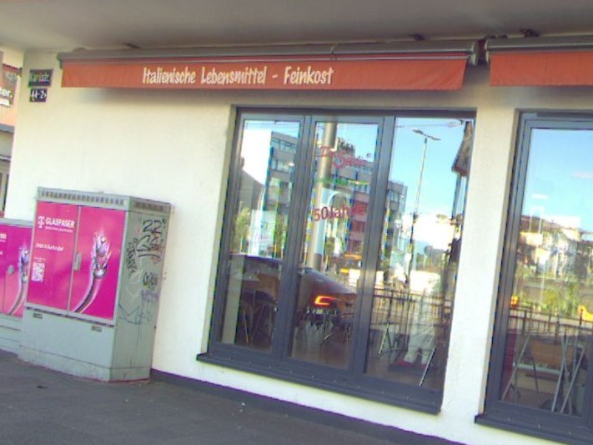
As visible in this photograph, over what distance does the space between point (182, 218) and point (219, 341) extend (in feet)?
4.07

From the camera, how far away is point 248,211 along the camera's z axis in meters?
8.41

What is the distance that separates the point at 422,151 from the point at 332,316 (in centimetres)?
603

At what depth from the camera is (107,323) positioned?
26.9 feet

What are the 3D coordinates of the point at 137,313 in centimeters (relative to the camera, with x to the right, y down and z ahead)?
(-151, 86, 832)

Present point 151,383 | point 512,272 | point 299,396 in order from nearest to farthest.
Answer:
point 512,272 → point 299,396 → point 151,383

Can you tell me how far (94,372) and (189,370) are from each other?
882 millimetres

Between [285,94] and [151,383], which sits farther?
[151,383]

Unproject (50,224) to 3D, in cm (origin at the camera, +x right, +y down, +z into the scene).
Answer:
(-242, 4, 887)

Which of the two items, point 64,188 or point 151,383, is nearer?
point 151,383

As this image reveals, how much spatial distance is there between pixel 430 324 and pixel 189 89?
3.23 m

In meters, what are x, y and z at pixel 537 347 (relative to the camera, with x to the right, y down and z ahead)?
(2.01, 1.00, 6.61)

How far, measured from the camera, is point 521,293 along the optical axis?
6388 millimetres

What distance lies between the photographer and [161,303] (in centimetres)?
852

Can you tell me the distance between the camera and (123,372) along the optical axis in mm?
8231

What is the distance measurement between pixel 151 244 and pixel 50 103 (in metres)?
2.54

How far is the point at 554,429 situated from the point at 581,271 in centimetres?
122

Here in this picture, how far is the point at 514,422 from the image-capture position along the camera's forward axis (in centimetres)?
604

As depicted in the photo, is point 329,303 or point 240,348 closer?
point 240,348

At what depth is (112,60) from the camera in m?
8.70

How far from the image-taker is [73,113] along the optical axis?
9689mm

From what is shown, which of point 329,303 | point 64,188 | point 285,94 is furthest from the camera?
point 329,303

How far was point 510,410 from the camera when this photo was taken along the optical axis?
614 cm
